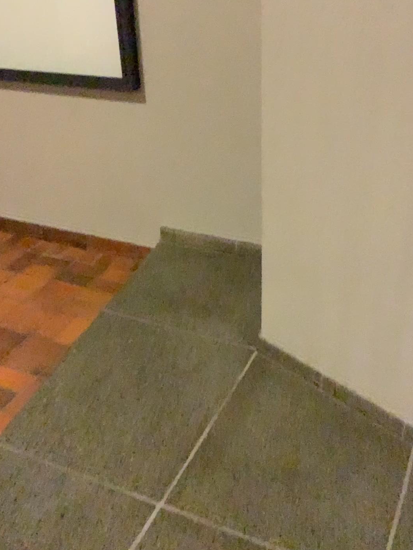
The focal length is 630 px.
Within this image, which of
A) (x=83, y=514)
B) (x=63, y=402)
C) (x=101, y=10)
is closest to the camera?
(x=83, y=514)

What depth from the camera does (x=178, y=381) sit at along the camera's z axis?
2.14 meters

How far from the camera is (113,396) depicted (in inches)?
82.1

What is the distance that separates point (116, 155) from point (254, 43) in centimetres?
90

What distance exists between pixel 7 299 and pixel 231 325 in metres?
1.15

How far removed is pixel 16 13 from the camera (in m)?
2.81

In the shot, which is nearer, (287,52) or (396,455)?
(287,52)

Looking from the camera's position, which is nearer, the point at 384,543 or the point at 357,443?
the point at 384,543

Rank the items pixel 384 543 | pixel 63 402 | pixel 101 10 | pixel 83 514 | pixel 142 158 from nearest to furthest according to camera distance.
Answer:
1. pixel 384 543
2. pixel 83 514
3. pixel 63 402
4. pixel 101 10
5. pixel 142 158

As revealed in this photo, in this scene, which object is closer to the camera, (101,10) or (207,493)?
(207,493)

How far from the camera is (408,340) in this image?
5.71ft

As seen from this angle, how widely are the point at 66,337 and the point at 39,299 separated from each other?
0.35 meters

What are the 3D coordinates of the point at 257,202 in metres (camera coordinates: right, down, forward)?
(0.23, -0.32, 2.77)

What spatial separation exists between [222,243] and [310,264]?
1.01m

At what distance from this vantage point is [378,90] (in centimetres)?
151

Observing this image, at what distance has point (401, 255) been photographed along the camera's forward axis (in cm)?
165

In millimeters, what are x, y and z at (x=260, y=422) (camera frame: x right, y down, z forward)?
(168, 459, 1961)

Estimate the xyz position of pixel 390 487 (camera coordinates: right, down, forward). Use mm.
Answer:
(499, 578, 1729)

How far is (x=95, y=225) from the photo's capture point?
3.22m

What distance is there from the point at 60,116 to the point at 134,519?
6.58 feet

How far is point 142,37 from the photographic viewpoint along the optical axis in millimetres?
2605

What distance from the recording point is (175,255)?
9.42 ft

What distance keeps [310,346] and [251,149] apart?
37.8 inches
